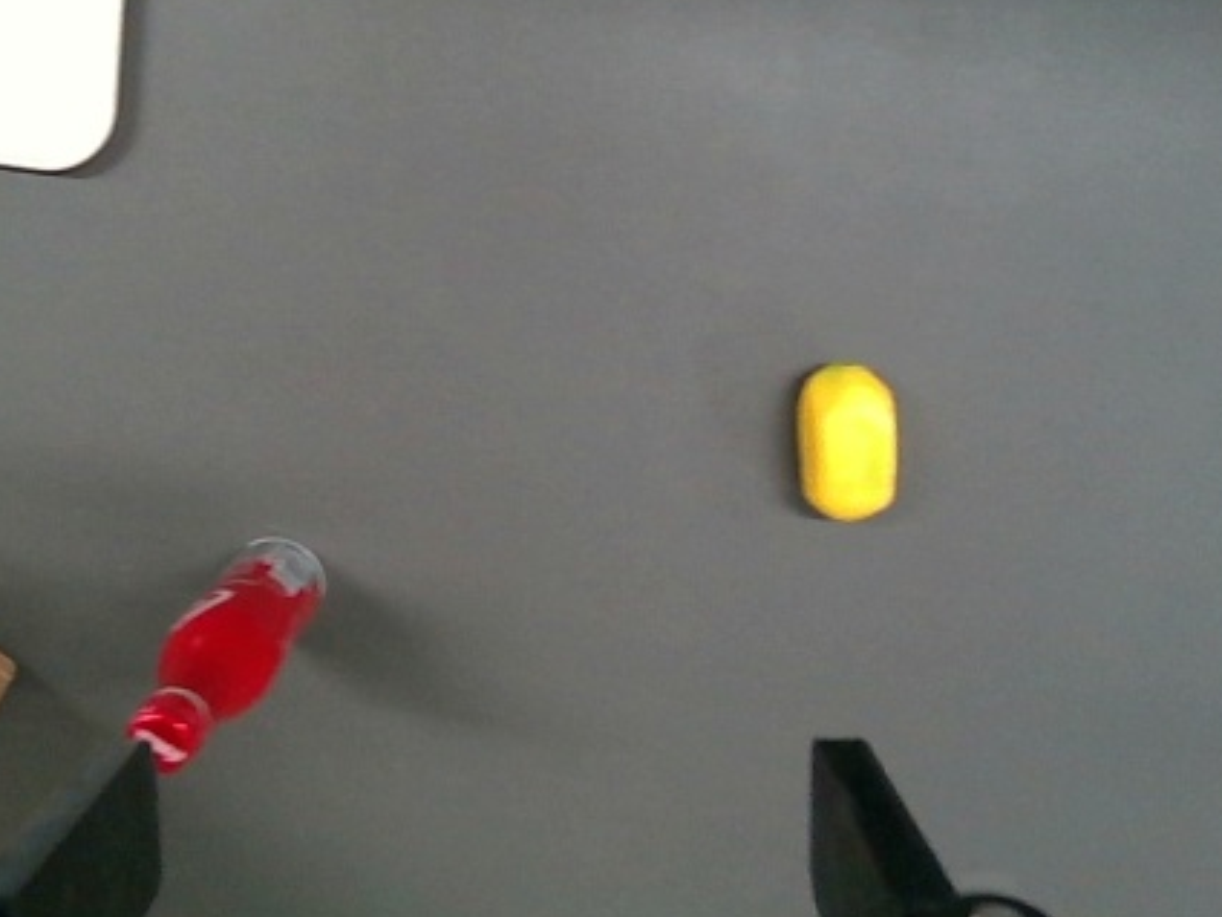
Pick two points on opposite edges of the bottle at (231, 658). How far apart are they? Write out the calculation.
True size ≈ 4.8 cm
Opposite edges: (184, 618), (265, 688)
Size in the image = sqrt((265 - 184)^2 + (688 - 618)^2) = 107 px
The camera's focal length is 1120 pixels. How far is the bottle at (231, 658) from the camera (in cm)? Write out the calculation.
Depth = focal length * true size / size in the image = 1120 * 4.8 / 107 = 50.2 cm
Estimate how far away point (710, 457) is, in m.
0.602
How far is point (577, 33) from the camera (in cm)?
56.5
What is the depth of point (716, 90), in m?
0.570
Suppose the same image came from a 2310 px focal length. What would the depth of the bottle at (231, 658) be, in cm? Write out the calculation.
Depth = focal length * true size / size in the image = 2310 * 4.8 / 107 = 103.6 cm
